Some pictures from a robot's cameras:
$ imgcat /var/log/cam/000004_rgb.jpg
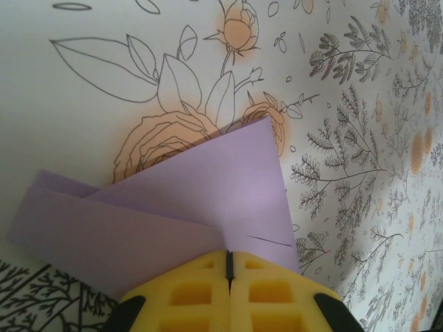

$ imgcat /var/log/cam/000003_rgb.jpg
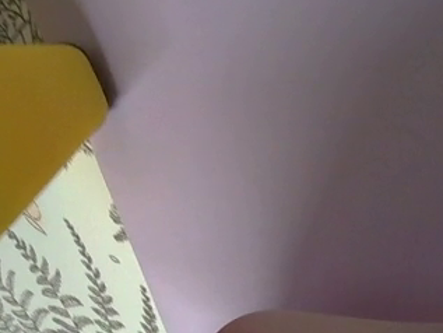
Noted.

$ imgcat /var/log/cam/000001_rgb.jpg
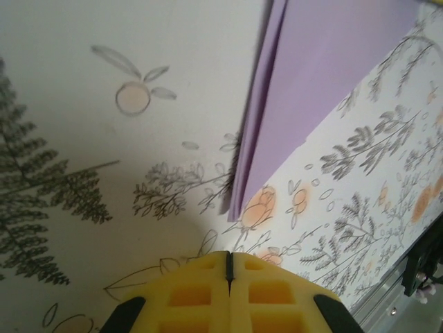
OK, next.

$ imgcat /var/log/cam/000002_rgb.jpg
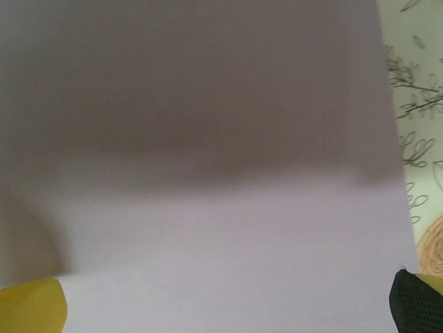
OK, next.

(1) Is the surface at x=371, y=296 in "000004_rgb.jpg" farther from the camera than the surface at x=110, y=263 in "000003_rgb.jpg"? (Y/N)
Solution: Y.
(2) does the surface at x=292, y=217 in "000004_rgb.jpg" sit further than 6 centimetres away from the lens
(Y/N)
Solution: Y.
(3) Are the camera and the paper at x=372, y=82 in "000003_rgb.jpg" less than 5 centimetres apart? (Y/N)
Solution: N.
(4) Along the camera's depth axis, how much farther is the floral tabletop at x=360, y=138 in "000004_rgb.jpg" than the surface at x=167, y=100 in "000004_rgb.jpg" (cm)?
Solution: About 8.8 centimetres.
